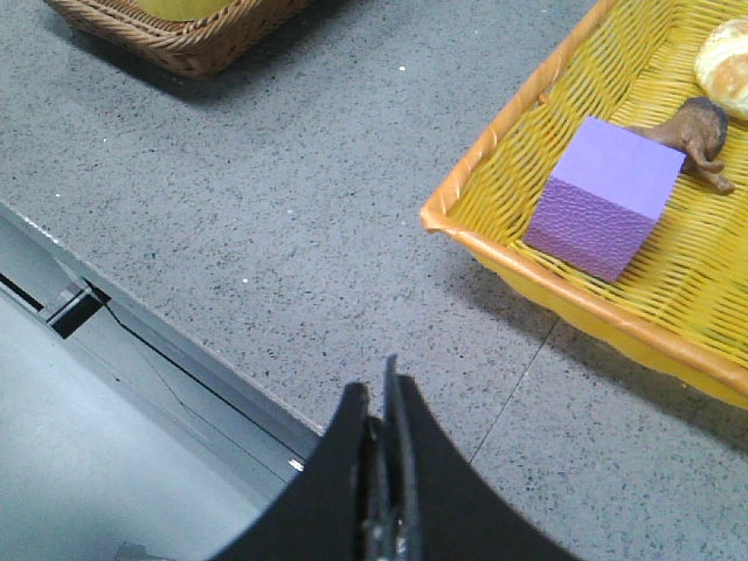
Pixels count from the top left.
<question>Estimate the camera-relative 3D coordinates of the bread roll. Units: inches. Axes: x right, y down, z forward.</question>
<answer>(9.9, -5.7, 16.5)</answer>
